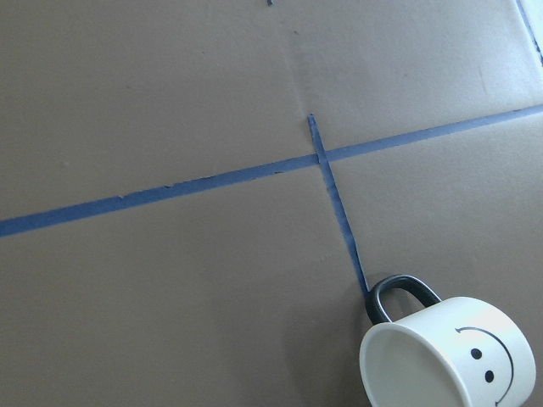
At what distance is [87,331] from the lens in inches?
9.62

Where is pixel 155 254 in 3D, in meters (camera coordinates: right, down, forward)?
(-0.080, 0.034, 0.271)

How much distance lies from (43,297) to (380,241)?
0.265 metres

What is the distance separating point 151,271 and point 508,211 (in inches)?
15.40

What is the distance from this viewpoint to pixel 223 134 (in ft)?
1.024

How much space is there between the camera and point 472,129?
44.4 centimetres

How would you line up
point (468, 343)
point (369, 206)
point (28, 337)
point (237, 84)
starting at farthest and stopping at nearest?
1. point (369, 206)
2. point (237, 84)
3. point (468, 343)
4. point (28, 337)

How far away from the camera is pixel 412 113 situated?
40.9 cm

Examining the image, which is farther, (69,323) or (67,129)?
(67,129)

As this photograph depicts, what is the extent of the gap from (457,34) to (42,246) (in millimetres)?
488

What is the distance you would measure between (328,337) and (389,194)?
0.473 ft

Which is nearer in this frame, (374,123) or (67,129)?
(67,129)

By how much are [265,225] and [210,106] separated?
0.342ft

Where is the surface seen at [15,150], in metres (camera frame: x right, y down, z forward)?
(-0.162, -0.035, 0.248)

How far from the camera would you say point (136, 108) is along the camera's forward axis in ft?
0.940

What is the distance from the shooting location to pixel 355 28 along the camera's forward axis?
1.312 ft

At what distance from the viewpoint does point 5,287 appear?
0.231 m

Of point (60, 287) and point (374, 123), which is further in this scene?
point (374, 123)

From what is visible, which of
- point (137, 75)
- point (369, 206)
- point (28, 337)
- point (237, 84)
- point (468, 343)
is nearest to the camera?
point (28, 337)

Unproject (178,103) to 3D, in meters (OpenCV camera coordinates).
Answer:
(-0.071, -0.078, 0.301)

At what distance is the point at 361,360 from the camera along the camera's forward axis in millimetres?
308

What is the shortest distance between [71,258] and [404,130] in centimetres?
32.0

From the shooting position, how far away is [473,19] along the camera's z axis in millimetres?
492
